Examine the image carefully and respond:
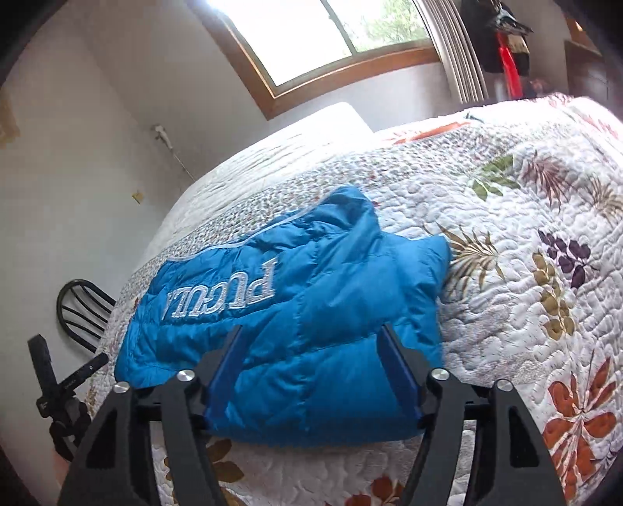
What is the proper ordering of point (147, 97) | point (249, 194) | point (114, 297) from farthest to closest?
point (147, 97)
point (114, 297)
point (249, 194)

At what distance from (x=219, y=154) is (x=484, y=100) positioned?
7.185 feet

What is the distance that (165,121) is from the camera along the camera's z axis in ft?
4.616

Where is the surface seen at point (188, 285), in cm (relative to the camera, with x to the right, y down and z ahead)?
(-17.4, 2.8, 30.8)

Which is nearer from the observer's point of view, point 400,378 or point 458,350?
point 400,378

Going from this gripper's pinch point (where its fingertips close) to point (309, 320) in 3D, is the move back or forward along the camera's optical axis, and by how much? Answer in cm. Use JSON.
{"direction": "forward", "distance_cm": 3.6}

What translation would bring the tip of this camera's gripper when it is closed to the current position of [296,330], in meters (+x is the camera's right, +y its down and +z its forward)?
(-0.012, 0.010, 0.039)

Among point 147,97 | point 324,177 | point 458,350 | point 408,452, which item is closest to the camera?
point 408,452

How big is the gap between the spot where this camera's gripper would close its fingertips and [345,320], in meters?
0.031

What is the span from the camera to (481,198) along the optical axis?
0.255 meters

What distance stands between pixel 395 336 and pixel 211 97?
197.6 cm

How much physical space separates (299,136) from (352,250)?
71.3cm

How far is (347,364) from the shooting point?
13.7cm

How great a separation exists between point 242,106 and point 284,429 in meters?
1.922

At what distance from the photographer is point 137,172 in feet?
4.599

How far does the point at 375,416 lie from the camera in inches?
4.47

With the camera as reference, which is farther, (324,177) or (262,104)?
(262,104)

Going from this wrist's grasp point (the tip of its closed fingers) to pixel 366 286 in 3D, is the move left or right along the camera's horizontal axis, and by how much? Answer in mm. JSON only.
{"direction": "right", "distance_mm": 37}

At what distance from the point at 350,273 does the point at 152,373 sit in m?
0.284

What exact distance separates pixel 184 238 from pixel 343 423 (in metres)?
0.654

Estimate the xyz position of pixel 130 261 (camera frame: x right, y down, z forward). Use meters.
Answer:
(-1.196, -0.025, 1.253)

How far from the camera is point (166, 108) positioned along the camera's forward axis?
1.337m

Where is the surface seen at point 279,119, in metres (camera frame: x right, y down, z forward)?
(-0.241, -1.100, 1.547)

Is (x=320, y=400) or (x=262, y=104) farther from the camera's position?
(x=262, y=104)

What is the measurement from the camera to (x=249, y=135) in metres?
1.623

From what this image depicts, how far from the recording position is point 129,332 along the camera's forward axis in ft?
1.022

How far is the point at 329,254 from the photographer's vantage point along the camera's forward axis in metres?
0.215
